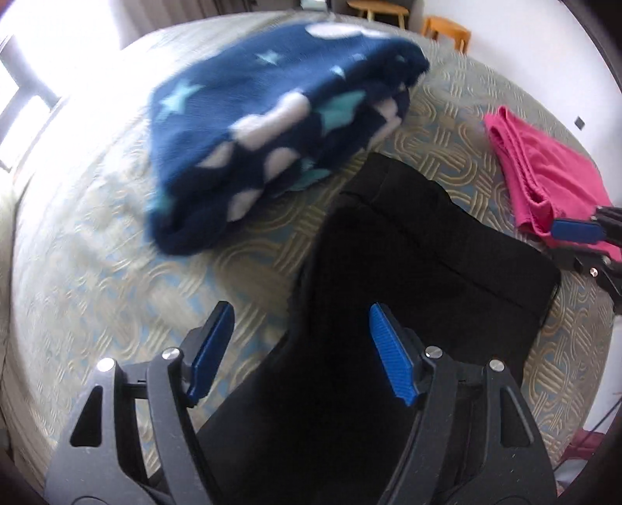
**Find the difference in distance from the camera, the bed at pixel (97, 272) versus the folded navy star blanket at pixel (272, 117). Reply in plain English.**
The bed at pixel (97, 272) is farther by 52 mm.

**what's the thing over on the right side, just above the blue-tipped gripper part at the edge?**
folded pink cloth

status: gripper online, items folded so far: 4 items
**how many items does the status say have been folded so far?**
4 items

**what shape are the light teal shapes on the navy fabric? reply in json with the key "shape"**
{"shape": "star"}

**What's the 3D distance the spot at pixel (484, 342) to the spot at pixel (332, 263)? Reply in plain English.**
approx 131 mm

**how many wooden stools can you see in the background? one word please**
two

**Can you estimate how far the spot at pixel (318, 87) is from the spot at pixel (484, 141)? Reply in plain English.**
It's about 204 mm.

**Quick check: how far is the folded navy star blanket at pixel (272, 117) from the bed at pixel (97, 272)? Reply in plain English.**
Looks like 223 mm.

